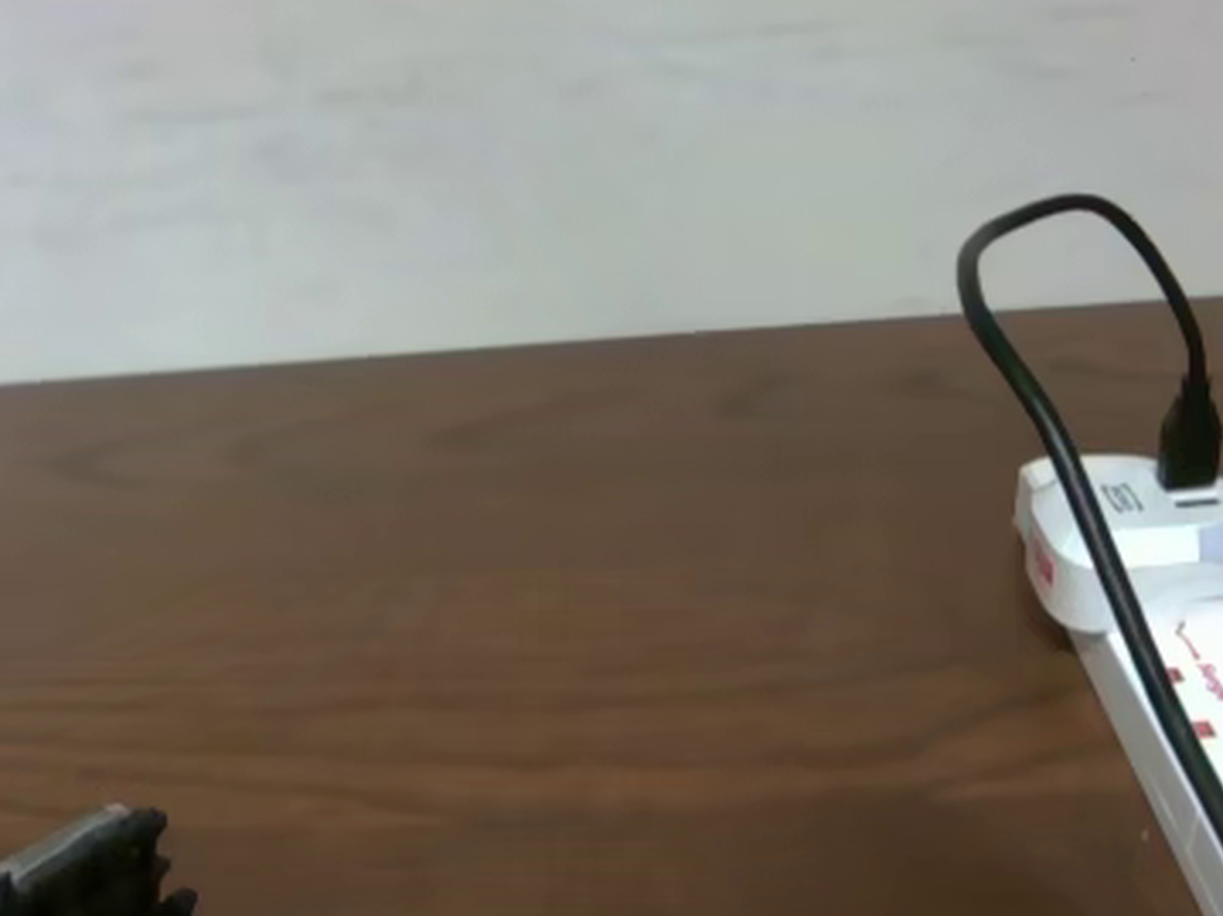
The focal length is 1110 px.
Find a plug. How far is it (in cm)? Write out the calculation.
Position in the image: (1190, 437)
Endpoints: (1190, 376), (1190, 485)
Apparent span = 485 - 376 = 109 px
True span ~ 3.3 cm
Distance from the camera = focal length * true span / apparent span = 1110 * 3.3 / 109 = 33.6 cm
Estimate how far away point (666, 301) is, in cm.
62.0
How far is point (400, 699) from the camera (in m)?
0.371
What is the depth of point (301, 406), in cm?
57.8
